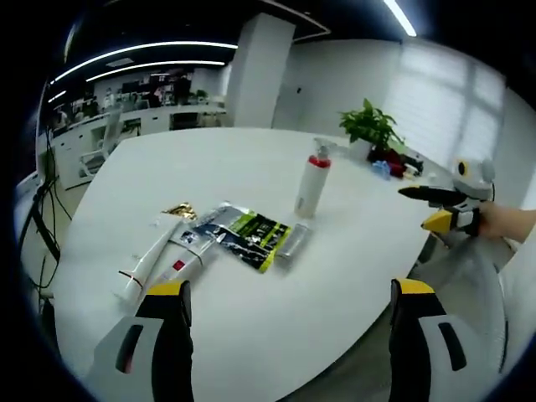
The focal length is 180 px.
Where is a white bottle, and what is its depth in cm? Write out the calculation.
Pixel: (316, 167)
Edges: (302, 178), (324, 185)
Span in pixels = √((324 - 302)² + (185 - 178)²) = 23 px
True span ≈ 4.5 cm
Depth = focal length × true span / span in pixels = 180 × 4.5 / 23 = 35.2 cm
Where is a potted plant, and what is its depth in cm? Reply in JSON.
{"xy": [369, 126], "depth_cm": 89.3}
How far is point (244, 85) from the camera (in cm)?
215.4
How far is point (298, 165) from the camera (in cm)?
64.5
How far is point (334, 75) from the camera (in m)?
2.205
